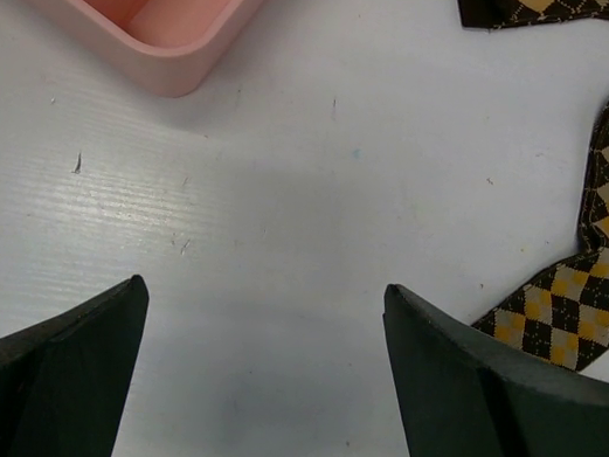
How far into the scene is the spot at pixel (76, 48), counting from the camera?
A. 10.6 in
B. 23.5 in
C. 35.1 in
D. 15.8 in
A
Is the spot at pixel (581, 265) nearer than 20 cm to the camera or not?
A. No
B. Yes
A
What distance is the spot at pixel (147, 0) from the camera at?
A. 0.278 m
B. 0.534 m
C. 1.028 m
A
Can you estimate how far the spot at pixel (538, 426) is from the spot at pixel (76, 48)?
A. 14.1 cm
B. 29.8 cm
B
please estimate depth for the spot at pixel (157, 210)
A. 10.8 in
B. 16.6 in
A
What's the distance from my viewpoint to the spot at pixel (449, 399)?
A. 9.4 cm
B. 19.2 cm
A
